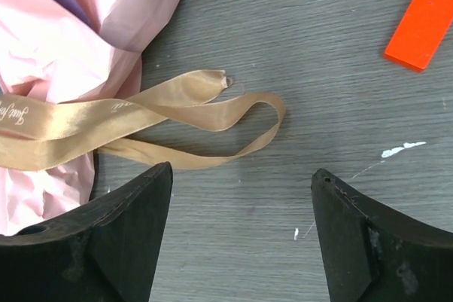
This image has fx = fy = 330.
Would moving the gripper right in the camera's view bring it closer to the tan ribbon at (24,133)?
no
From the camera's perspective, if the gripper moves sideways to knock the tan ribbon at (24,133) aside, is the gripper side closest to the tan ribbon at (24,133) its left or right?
left
